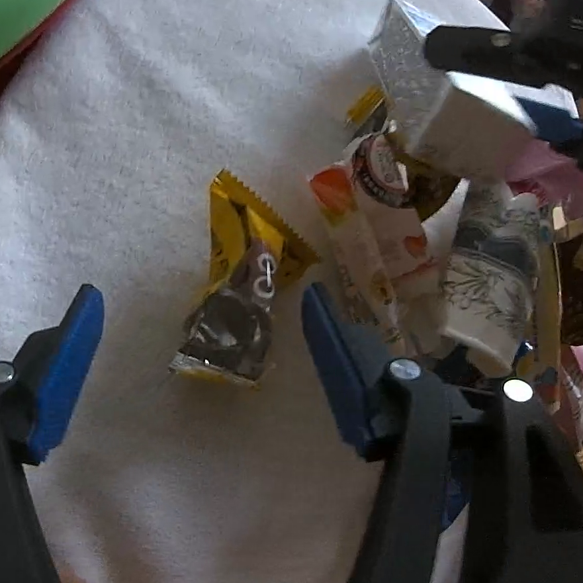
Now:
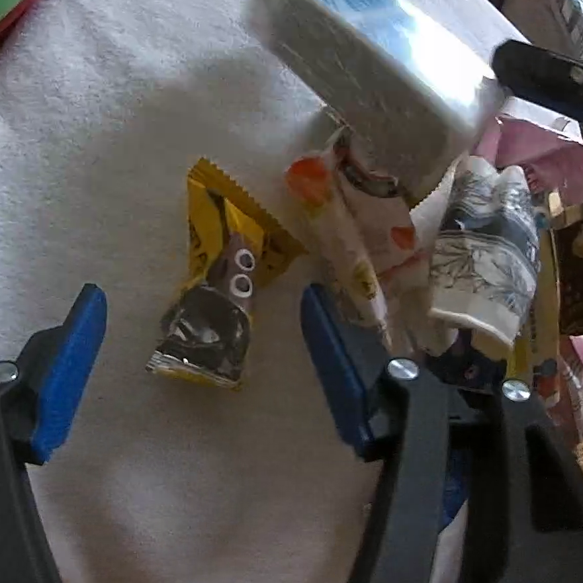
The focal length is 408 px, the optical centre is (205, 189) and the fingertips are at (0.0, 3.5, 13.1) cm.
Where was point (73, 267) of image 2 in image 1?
[97, 271]
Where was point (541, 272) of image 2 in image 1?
[544, 284]
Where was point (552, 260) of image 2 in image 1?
[554, 272]
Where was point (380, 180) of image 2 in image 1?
[396, 192]
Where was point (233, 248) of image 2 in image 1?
[255, 253]
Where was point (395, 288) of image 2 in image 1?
[404, 293]
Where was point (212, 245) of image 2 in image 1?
[233, 251]
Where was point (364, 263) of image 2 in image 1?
[382, 270]
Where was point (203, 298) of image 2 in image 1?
[222, 303]
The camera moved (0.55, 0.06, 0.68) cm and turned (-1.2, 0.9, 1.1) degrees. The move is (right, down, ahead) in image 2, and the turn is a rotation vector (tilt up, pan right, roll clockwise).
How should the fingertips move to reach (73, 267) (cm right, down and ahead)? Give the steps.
Same point in image 1: (97, 271)
Lens distortion: too large to triangulate
Depth by eye ≈ 13.6 cm
Right of the camera ≈ -4.6 cm
Down from the camera ≈ 2.7 cm
From the fingertips = (right, down, depth) − fingertips = (-4.6, 2.7, 13.6) − (0.0, 3.5, 13.1) = (-4.6, -0.8, 0.5) cm
Would the fingertips close on that exact spot? maybe
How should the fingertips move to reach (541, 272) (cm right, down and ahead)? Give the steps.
Same point in image 1: (544, 284)
Lens distortion: too large to triangulate
Depth by eye ≈ 15.5 cm
Right of the camera ≈ 17.5 cm
Down from the camera ≈ 4.3 cm
From the fingertips = (right, down, depth) − fingertips = (17.5, 4.3, 15.5) − (0.0, 3.5, 13.1) = (17.5, 0.8, 2.4) cm
Would the fingertips close on that exact spot? no
